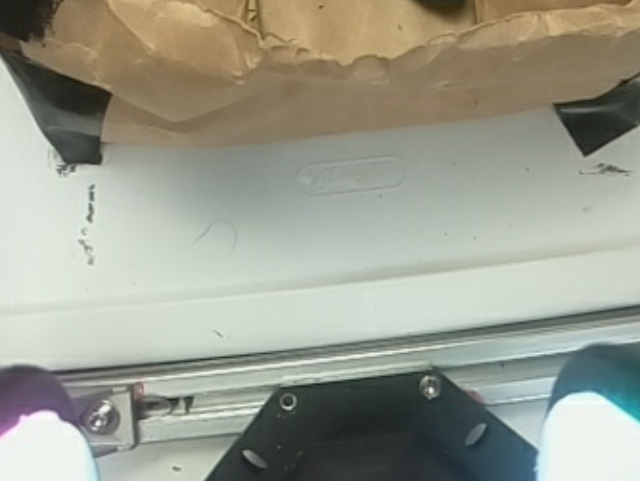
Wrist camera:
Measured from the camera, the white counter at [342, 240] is 28 cm away.
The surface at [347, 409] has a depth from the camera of 26 cm.
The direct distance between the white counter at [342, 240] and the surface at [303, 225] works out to 2 cm.
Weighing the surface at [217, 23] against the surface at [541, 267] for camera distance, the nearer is the surface at [217, 23].
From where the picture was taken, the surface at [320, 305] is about 28 cm away.
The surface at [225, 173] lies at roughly 28 cm from the camera.
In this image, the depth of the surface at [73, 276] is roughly 28 cm.
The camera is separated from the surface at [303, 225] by 28 cm.
